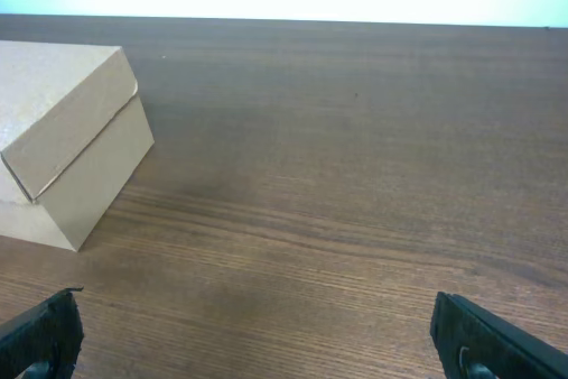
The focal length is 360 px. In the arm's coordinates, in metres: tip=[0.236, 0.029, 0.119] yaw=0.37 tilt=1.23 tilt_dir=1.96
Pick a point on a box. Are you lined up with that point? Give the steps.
Box: pixel (7, 125)
Where the gripper would land if lowered vertically: below the image
Error right in the image ≈ -0.157 m
Error up in the image ≈ 0.137 m
Image right, in the arm's axes = (cos(yaw), sin(yaw)) = (cos(0.37), sin(0.37)) = (0.932, 0.362)
Image up, in the arm's axes = (-sin(yaw), cos(yaw)) = (-0.362, 0.932)
Move = error right × image right + error up × image up = -0.157 × (0.932, 0.362) + 0.137 × (-0.362, 0.932) = (-0.196, 0.071) m
Goal = tip + move = (0.236, 0.029) + (-0.196, 0.071) = (0.040, 0.100) m
Length of the move = √((-0.196)² + 0.071²) = 0.208 m
Lined up (within 0.02 m)? 0.208 ≥ 0.02, so no
